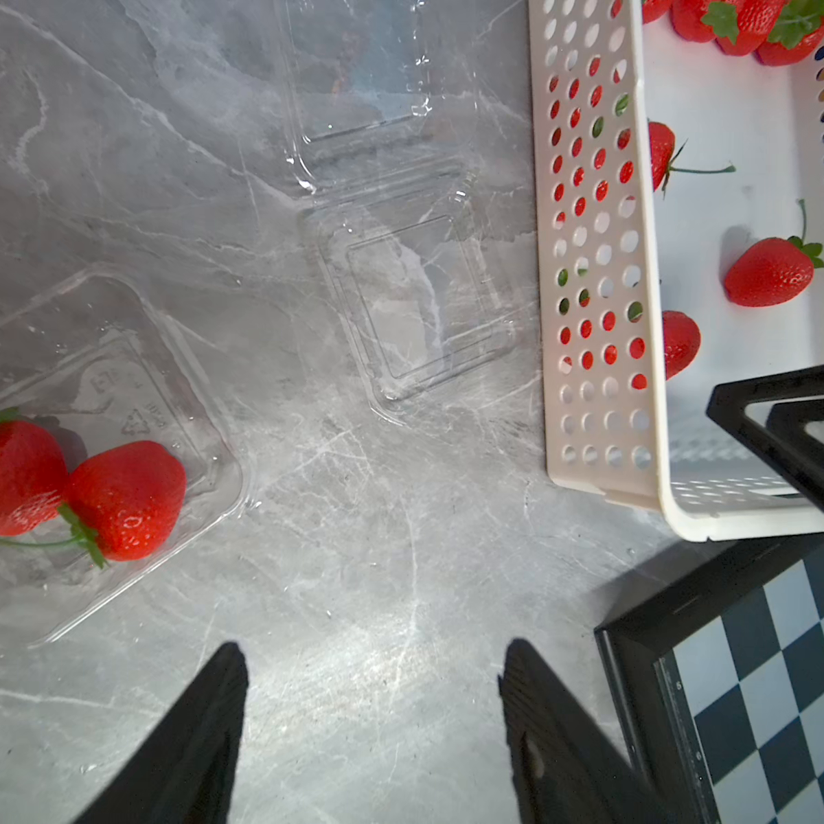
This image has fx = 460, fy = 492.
> Fingertips to the white basket at (597, 285), what's the distance? Use metres. Just the number.
0.193
